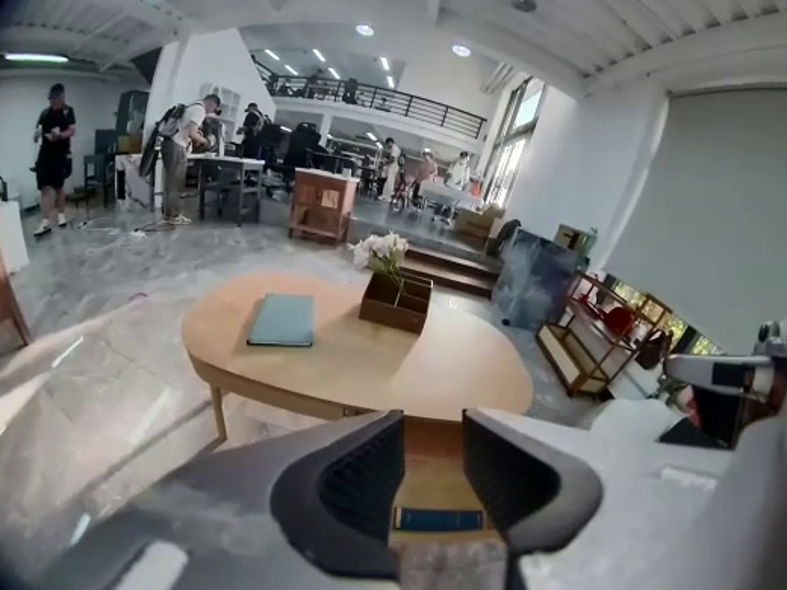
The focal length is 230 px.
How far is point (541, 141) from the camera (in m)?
2.691
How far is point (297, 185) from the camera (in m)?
2.009
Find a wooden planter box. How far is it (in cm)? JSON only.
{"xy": [404, 312], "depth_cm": 63.6}
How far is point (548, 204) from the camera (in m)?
2.388
